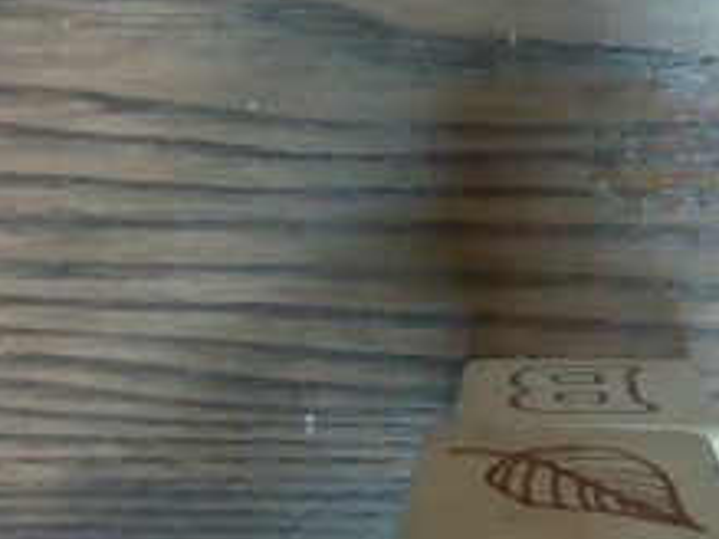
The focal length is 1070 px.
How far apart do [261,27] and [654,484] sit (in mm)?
78

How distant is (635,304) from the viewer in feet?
0.454

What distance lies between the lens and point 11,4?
14.6 centimetres

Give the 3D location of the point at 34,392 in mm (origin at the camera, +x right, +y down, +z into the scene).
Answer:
(-43, 17, 155)

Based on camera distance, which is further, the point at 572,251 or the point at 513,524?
the point at 572,251

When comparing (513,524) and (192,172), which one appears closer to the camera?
(513,524)

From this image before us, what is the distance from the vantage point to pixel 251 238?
0.146 metres

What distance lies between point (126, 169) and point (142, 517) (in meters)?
0.048

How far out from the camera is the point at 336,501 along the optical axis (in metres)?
0.150

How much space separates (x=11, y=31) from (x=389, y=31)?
0.160ft

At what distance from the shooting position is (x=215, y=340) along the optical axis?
14.9cm

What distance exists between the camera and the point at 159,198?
147mm

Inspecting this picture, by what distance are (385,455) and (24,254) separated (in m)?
0.055

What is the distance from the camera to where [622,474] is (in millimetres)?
99

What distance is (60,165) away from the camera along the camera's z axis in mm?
149

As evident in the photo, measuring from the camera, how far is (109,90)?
146 mm

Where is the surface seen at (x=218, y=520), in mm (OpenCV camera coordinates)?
(-19, 35, 154)

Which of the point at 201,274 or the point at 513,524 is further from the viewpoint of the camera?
the point at 201,274

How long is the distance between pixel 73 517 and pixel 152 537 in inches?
0.44

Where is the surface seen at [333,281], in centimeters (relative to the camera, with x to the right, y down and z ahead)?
(-0.3, 0.2, 14.5)
